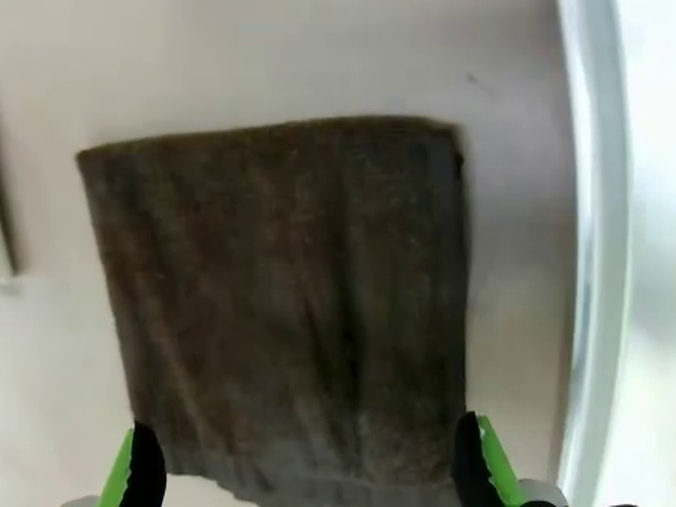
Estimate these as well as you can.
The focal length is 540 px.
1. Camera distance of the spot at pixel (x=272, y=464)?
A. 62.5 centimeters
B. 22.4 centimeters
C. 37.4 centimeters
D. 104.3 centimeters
B
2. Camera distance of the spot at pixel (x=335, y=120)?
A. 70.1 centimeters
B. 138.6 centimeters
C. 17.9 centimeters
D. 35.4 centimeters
C
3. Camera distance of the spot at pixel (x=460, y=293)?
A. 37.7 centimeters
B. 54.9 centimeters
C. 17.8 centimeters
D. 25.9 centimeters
C
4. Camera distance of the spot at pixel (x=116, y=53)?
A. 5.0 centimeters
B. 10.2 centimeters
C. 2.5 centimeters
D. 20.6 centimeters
D
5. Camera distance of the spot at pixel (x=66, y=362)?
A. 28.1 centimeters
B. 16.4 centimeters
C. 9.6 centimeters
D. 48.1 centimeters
A
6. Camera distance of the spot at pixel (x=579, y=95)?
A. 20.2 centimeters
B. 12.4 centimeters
B
